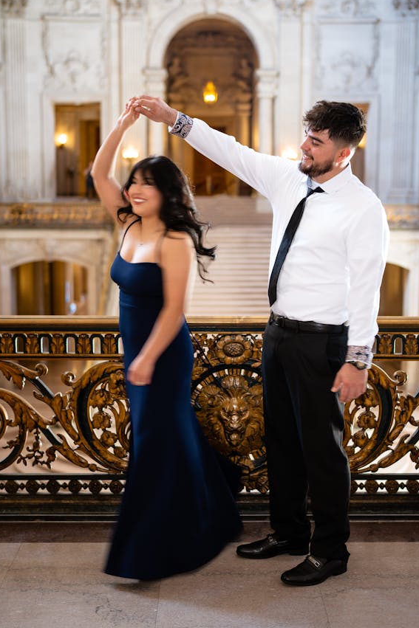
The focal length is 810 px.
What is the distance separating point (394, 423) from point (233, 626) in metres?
1.78

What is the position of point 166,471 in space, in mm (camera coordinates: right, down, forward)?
(-182, 671, 3468)

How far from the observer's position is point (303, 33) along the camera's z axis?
23148mm

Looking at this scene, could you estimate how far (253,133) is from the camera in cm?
2861

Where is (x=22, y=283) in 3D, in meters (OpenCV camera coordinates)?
(-5.69, -0.95, 24.66)

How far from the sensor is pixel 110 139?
3.62 meters

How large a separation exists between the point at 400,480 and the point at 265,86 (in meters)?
20.6

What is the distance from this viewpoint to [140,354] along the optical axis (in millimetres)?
3358

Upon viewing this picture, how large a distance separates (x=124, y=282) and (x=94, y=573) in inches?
51.6

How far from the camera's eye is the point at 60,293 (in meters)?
28.5

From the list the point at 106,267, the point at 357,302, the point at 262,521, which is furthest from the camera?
the point at 106,267

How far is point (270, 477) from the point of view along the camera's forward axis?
3.72m

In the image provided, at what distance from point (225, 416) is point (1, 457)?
722 centimetres

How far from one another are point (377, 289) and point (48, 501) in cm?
208

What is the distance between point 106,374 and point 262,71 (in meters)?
20.6

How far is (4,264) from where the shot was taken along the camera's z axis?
21291 millimetres

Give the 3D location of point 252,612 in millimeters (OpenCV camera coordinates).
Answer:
(172, 1193, 3277)

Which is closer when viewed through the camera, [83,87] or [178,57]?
[83,87]

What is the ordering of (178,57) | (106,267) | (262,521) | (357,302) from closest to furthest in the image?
1. (357,302)
2. (262,521)
3. (106,267)
4. (178,57)

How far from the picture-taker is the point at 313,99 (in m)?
23.6

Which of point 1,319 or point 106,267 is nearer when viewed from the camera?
point 1,319

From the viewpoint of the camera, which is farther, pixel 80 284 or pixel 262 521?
pixel 80 284

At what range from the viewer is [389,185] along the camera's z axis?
23.4 m
